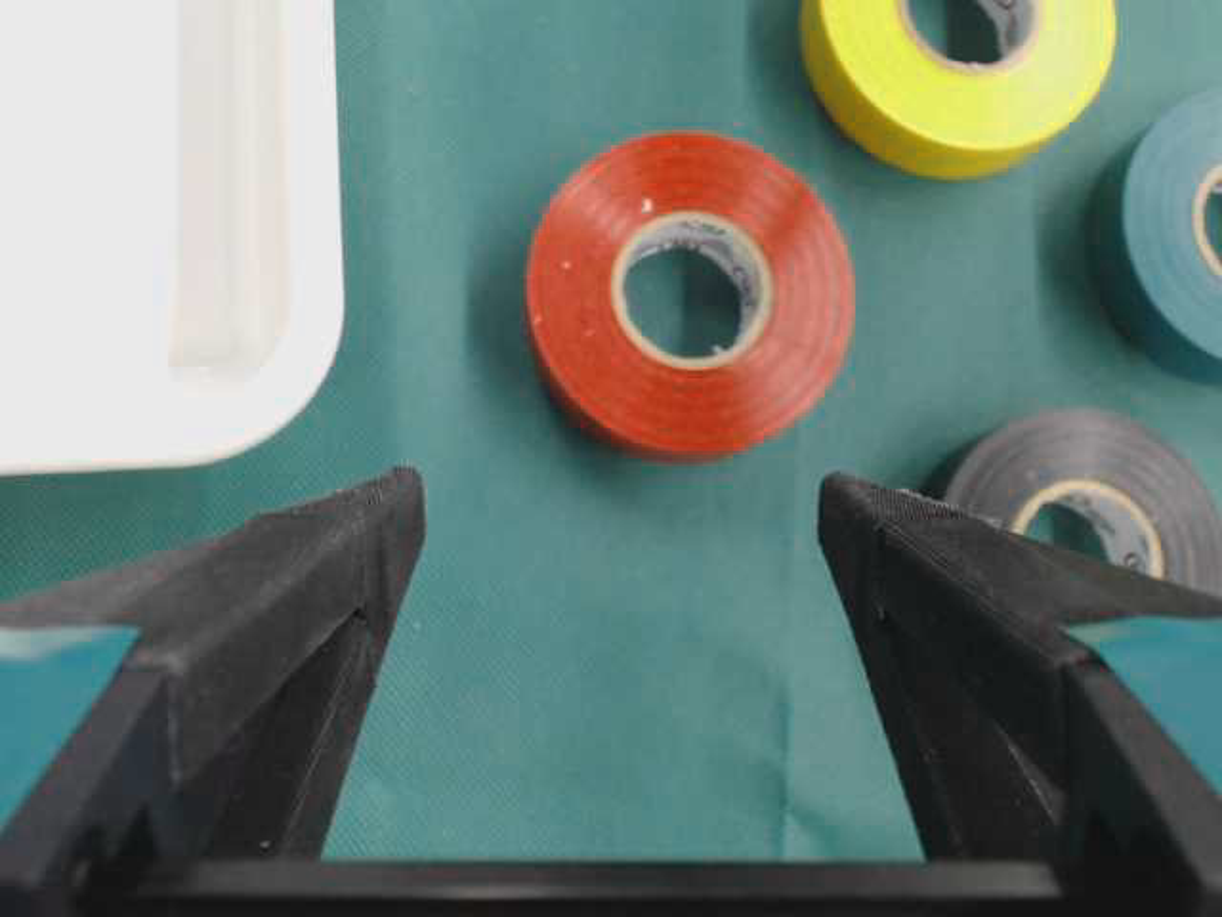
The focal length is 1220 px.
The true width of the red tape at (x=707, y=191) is 7.3 centimeters.
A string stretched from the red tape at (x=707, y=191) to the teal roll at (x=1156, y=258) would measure 10.9 centimeters.
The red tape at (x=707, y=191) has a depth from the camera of 27.4 centimeters.
